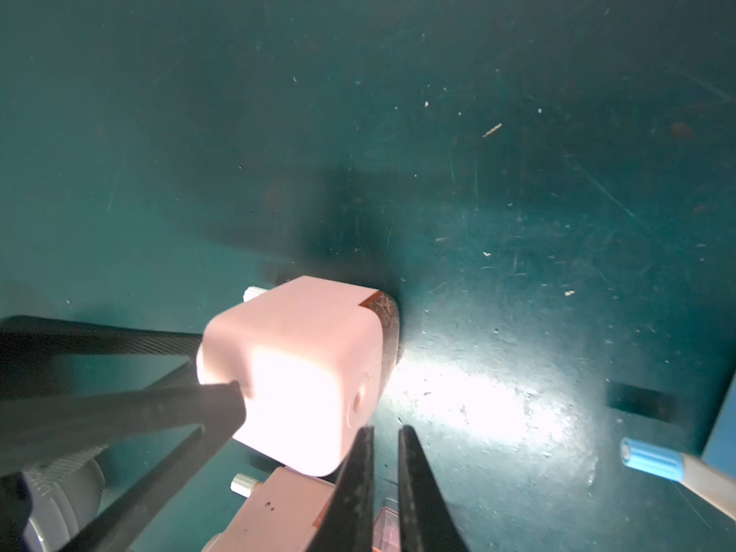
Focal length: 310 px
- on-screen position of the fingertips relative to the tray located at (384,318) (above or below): below
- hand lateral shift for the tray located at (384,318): 0.5 cm to the right
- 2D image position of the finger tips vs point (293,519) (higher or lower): higher
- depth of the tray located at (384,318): 15.8 cm
